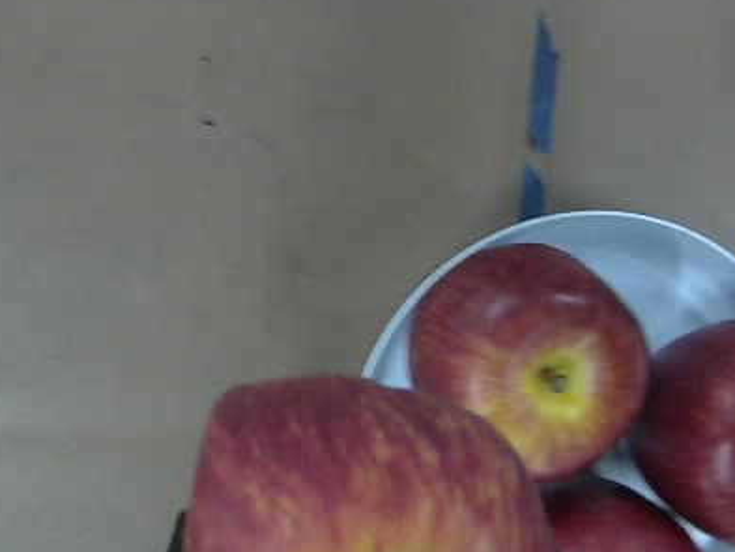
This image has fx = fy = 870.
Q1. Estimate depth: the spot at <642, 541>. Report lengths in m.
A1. 0.293

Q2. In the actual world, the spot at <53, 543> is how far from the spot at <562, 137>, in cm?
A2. 24.7

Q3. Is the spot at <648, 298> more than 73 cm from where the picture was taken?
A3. No.

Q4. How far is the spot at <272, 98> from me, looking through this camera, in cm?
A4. 31.8

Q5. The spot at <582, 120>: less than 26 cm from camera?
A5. No.

